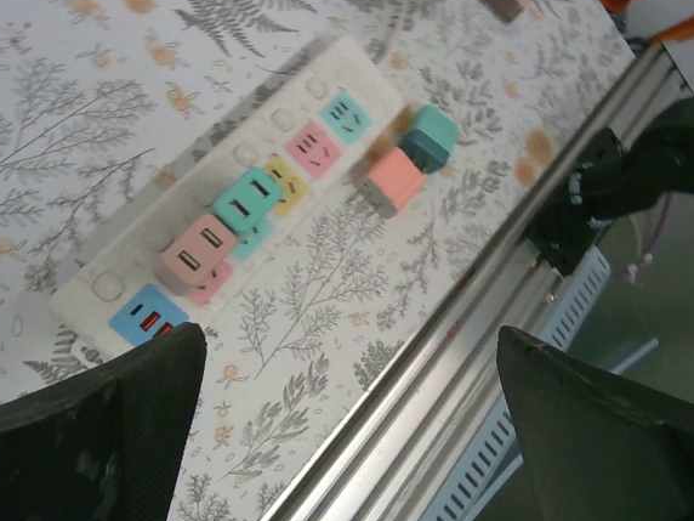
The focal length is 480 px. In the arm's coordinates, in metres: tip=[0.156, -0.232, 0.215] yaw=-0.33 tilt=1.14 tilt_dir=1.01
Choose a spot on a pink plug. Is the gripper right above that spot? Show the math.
Pink plug: at (393, 179)
Where the gripper would land: (223, 358)
Gap right in the picture ≈ 0.122 m
Gap up in the picture ≈ 0.144 m
Picture right, in the arm's axes = (cos(yaw), sin(yaw)) = (cos(-0.33), sin(-0.33)) = (0.946, -0.324)
Picture up, in the arm's axes = (-sin(yaw), cos(yaw)) = (0.324, 0.946)
Move = gap right × picture right + gap up × picture up = 0.122 × (0.946, -0.324) + 0.144 × (0.324, 0.946) = (0.162, 0.097) m
New position = tip + move = (0.156, -0.232) + (0.162, 0.097) = (0.318, -0.135) m
Distance to move = √(0.162² + 0.097²) = 0.189 m
Lined up (within 0.02 m)? 0.189 ≥ 0.02, so no
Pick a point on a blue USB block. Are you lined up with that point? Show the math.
Blue USB block: at (151, 315)
Where the gripper would land: (223, 358)
Gap right in the picture ≈ -0.051 m
Gap up in the picture ≈ 0.024 m
Picture right, in the arm's axes = (cos(yaw), sin(yaw)) = (cos(-0.33), sin(-0.33)) = (0.946, -0.324)
Picture up, in the arm's axes = (-sin(yaw), cos(yaw)) = (0.324, 0.946)
Move = gap right × picture right + gap up × picture up = -0.051 × (0.946, -0.324) + 0.024 × (0.324, 0.946) = (-0.040, 0.039) m
New position = tip + move = (0.156, -0.232) + (-0.040, 0.039) = (0.116, -0.193) m
Distance to move = √((-0.040)² + 0.039²) = 0.056 m
Lined up (within 0.02 m)? 0.056 ≥ 0.02, so no
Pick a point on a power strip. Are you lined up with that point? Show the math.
Power strip: at (320, 122)
Where the gripper would land: (223, 358)
Gap right in the picture ≈ 0.056 m
Gap up in the picture ≈ 0.177 m
Picture right, in the arm's axes = (cos(yaw), sin(yaw)) = (cos(-0.33), sin(-0.33)) = (0.946, -0.324)
Picture up, in the arm's axes = (-sin(yaw), cos(yaw)) = (0.324, 0.946)
Move = gap right × picture right + gap up × picture up = 0.056 × (0.946, -0.324) + 0.177 × (0.324, 0.946) = (0.110, 0.149) m
New position = tip + move = (0.156, -0.232) + (0.110, 0.149) = (0.266, -0.083) m
Distance to move = √(0.110² + 0.149²) = 0.185 m
Lined up (within 0.02 m)? 0.185 ≥ 0.02, so no
